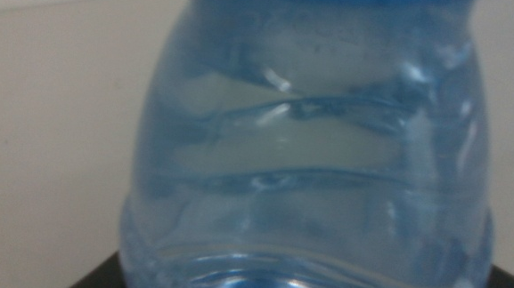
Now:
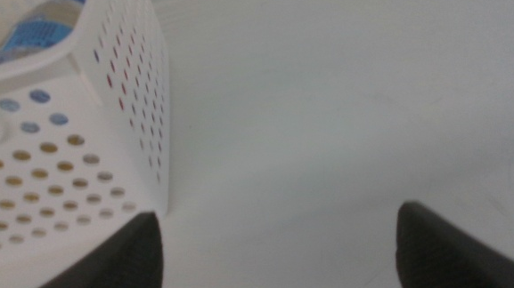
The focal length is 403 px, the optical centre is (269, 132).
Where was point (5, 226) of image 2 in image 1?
out of view
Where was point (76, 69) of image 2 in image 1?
out of view
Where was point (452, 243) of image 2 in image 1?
on the gripper
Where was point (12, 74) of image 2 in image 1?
out of view
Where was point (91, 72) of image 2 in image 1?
out of view
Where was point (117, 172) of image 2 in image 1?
out of view
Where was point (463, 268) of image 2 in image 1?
on the gripper
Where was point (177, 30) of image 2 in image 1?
out of view
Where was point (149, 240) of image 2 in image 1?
on the gripper
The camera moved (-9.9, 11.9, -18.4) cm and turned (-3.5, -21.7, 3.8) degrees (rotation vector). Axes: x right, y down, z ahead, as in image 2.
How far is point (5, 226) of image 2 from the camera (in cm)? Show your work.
Same point in image 1: out of view, so can't triangulate
Depth by eye ≈ 24.5 cm
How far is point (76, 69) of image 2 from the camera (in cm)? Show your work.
Same point in image 1: out of view, so can't triangulate
Depth by eye ≈ 19.0 cm
